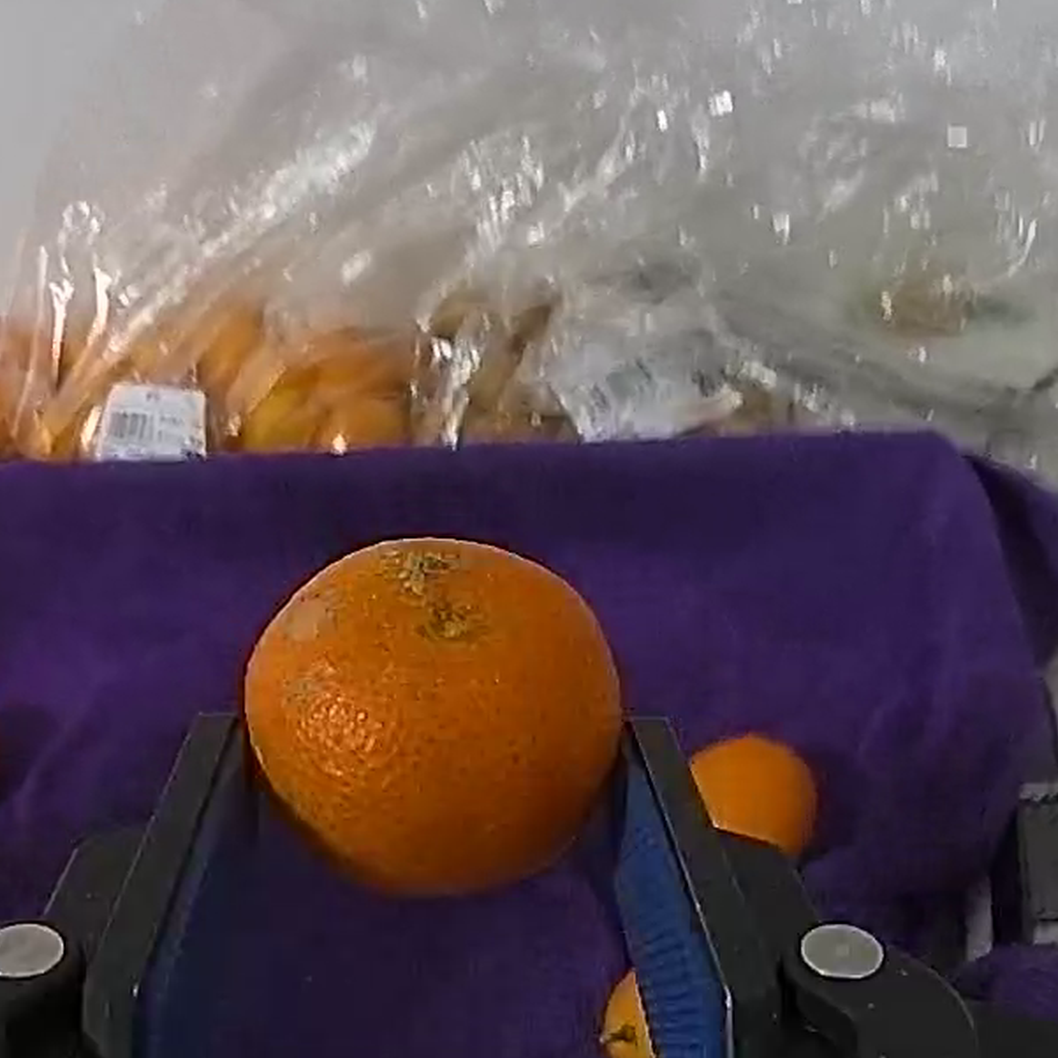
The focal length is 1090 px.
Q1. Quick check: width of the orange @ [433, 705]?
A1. 3.9 cm

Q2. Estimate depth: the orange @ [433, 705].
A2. 10.2 cm

